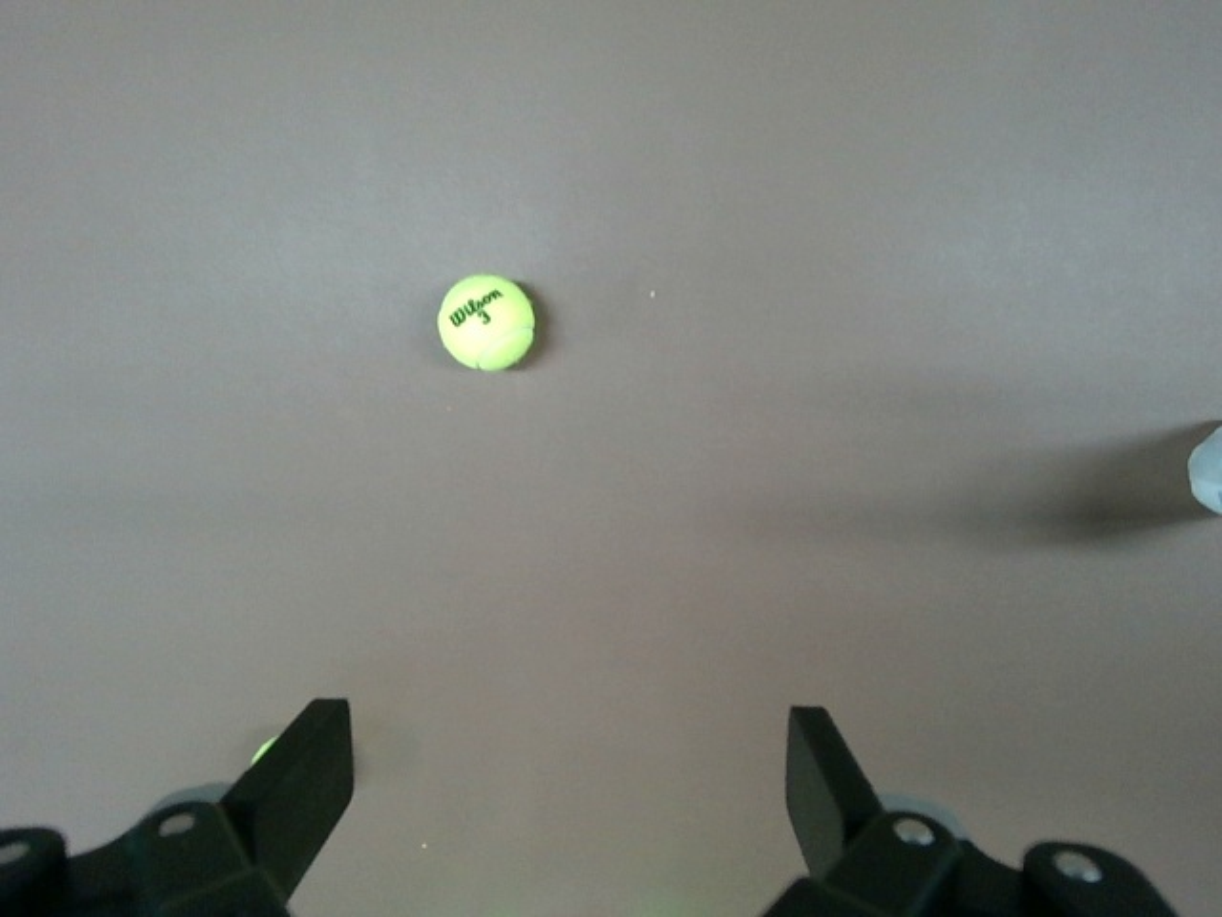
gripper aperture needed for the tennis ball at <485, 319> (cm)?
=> Just about 6.7 centimeters.
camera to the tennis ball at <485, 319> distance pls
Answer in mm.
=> The depth is 516 millimeters.
